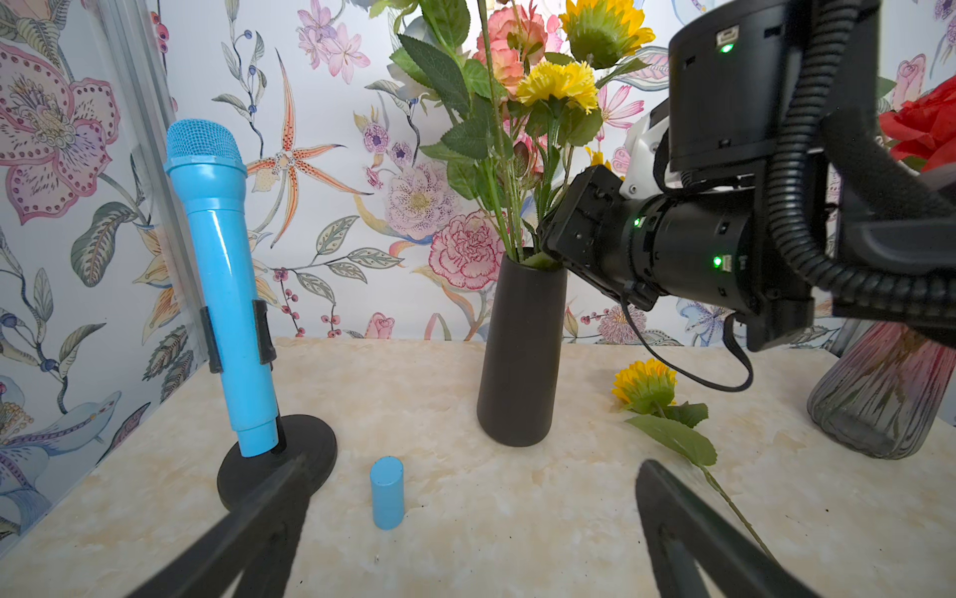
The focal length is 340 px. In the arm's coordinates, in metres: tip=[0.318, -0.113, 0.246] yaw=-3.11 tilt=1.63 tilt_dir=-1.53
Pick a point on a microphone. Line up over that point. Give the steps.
Microphone: at (222, 258)
Where the gripper would land: below the picture
Gap right in the picture ≈ -0.183 m
Gap up in the picture ≈ 0.166 m
Picture right, in the arm's axes = (cos(yaw), sin(yaw)) = (cos(-3.11), sin(-3.11)) = (-1.000, -0.032)
Picture up, in the arm's axes = (-sin(yaw), cos(yaw)) = (0.032, -1.000)
Move = gap right · picture right + gap up · picture up = -0.183 · (-1.000, -0.032) + 0.166 · (0.032, -1.000) = (0.188, -0.160) m
Target = tip + move = (0.318, -0.113) + (0.188, -0.160) = (0.506, -0.273) m
Distance to move = √(0.188² + (-0.160)²) = 0.247 m
Lined up before moving (within 0.02 m)? 0.247 ≥ 0.02, so no
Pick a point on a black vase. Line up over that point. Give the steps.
Black vase: at (519, 352)
Where the gripper would land: below the picture
Gap right in the picture ≈ 0.056 m
Gap up in the picture ≈ 0.234 m
Picture right, in the arm's axes = (cos(yaw), sin(yaw)) = (cos(-3.11), sin(-3.11)) = (-1.000, -0.032)
Picture up, in the arm's axes = (-sin(yaw), cos(yaw)) = (0.032, -1.000)
Move = gap right · picture right + gap up · picture up = 0.056 · (-1.000, -0.032) + 0.234 · (0.032, -1.000) = (-0.049, -0.236) m
Target = tip + move = (0.318, -0.113) + (-0.049, -0.236) = (0.269, -0.349) m
Distance to move = √((-0.049)² + (-0.236)²) = 0.241 m
Lined up before moving (within 0.02 m)? 0.241 ≥ 0.02, so no
